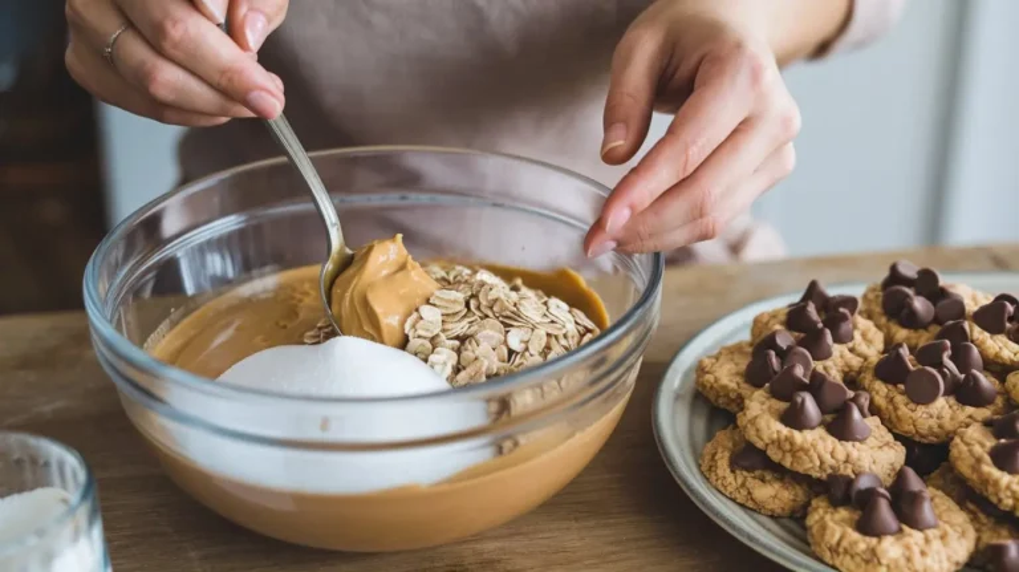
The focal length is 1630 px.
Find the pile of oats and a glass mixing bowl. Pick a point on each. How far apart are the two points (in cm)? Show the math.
Pile of oats: pixel (491, 327), depth ≈ 71.3 cm
Glass mixing bowl: pixel (324, 434), depth ≈ 62.0 cm
Offset in the image plane ≈ 7.4 cm
Depth offset = 71.3 − 62.0 = 9.3 cm
Total distance = √(offset in the image plane² + depth offset²) = √(7.4² + 9.3²) = 11.9 cm
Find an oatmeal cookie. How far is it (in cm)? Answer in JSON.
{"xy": [820, 431], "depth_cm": 68.3}
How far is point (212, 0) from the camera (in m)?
0.713
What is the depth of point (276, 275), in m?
0.822
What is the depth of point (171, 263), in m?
0.798
